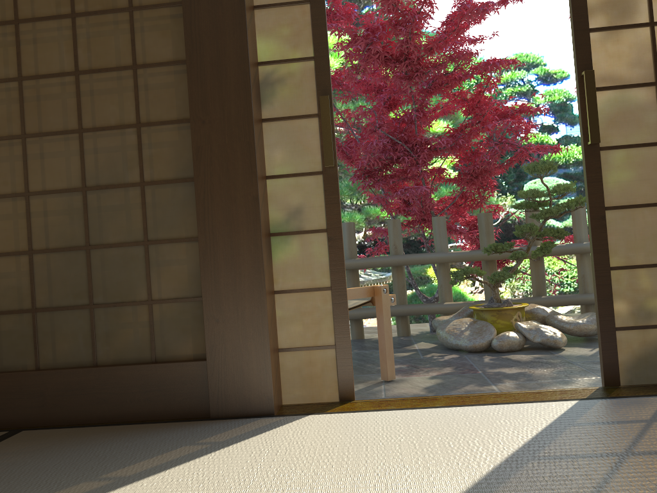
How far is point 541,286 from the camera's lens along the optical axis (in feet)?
16.0

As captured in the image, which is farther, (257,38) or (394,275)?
(394,275)

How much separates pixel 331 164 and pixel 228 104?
1.59 ft

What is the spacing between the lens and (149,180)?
240 centimetres

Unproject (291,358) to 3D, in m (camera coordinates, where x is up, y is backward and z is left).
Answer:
(-0.48, -2.45, 0.16)

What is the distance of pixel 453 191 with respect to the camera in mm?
5636

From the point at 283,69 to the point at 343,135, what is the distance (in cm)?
619

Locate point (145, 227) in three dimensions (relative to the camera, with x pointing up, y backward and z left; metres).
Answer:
(0.08, -2.40, 0.77)

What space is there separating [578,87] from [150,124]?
1.80 m

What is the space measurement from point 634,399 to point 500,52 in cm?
745

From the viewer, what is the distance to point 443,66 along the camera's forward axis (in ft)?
16.1

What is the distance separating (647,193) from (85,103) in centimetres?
240

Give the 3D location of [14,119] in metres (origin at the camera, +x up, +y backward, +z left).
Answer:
(0.55, -2.45, 1.35)

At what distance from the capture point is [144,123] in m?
2.40

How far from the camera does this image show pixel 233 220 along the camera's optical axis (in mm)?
2277

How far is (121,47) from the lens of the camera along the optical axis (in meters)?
2.42

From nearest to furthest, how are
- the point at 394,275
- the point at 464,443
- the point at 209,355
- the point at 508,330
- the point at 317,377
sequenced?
the point at 464,443 → the point at 209,355 → the point at 317,377 → the point at 508,330 → the point at 394,275

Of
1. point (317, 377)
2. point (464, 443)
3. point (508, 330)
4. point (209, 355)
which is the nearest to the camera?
point (464, 443)

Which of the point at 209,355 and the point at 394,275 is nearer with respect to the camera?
the point at 209,355

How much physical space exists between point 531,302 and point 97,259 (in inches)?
142

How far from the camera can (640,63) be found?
237cm

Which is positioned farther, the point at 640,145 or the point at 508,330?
the point at 508,330

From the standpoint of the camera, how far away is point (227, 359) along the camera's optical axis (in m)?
2.27
